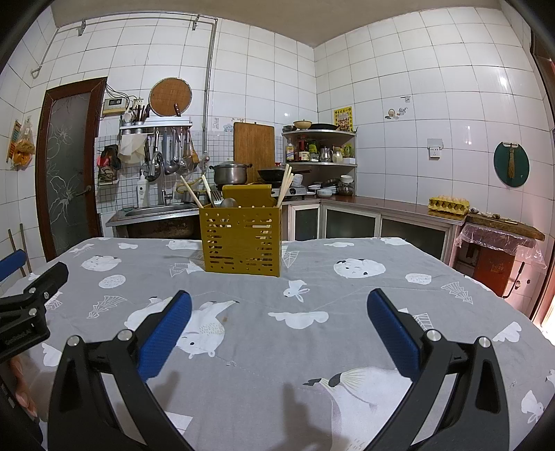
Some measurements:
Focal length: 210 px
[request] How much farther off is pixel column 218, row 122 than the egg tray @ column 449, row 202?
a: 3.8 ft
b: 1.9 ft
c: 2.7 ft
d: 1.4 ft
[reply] b
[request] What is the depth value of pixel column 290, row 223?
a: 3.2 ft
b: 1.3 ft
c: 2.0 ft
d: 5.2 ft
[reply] d
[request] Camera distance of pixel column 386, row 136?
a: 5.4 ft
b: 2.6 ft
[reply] a
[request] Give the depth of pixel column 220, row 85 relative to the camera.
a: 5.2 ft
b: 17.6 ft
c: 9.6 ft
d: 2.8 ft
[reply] a
